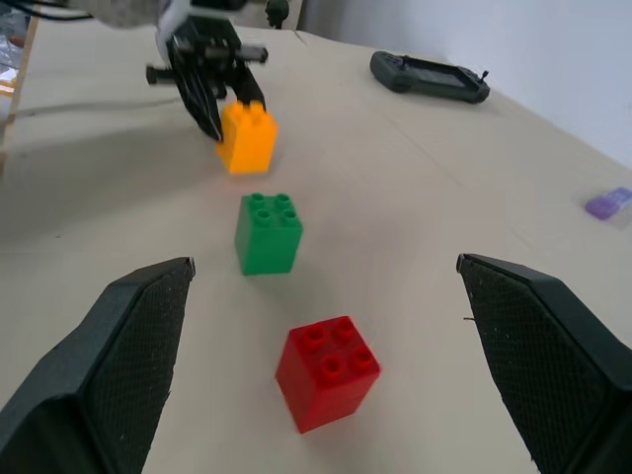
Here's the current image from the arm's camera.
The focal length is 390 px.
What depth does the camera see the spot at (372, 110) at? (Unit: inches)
20.3in or so.
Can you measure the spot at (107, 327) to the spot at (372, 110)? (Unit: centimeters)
Estimated: 50.1cm.
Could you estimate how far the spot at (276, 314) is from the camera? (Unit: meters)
Maybe 0.223m.
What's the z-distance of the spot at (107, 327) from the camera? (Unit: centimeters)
6.4cm.
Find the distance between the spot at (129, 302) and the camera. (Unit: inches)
Around 2.7in.
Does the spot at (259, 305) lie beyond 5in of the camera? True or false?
true
